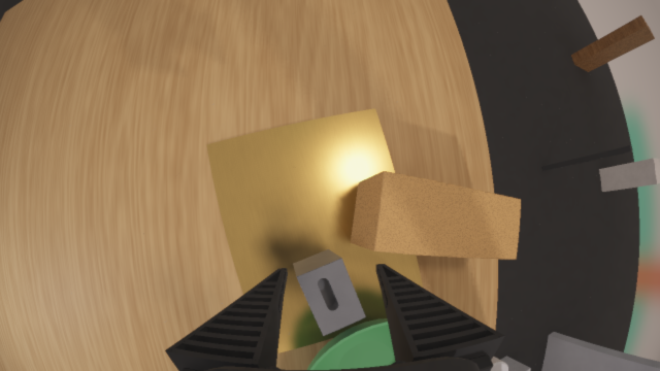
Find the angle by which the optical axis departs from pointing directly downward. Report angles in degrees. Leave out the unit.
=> 12
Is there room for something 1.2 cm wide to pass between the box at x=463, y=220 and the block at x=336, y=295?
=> yep
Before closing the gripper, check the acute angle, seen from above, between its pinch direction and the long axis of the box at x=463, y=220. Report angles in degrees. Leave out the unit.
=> 11
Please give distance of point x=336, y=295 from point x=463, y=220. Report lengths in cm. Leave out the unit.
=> 14.5
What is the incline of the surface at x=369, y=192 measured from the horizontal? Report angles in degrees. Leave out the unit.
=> 90
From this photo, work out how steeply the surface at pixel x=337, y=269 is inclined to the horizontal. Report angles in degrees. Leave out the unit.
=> 0
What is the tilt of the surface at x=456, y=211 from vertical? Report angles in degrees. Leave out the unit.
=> 90
